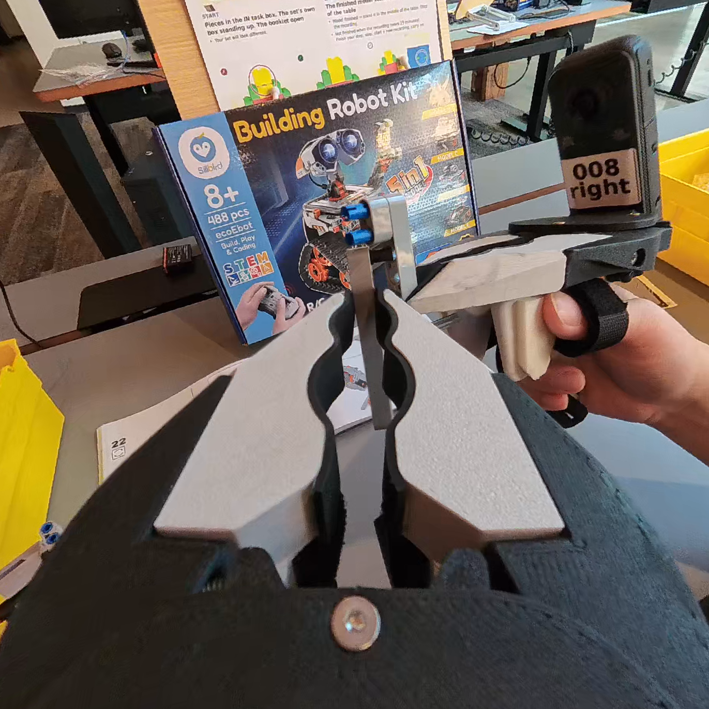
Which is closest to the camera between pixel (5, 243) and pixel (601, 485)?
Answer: pixel (601, 485)
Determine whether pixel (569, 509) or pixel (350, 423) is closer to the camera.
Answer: pixel (569, 509)
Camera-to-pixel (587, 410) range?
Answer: roughly 233 mm
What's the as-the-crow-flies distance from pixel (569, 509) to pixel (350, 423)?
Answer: roughly 331 mm
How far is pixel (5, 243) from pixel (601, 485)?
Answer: roughly 2884 mm
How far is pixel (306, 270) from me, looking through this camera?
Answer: roughly 453 mm
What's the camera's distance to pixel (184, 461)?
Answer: roughly 78 mm
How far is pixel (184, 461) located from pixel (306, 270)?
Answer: roughly 393 mm
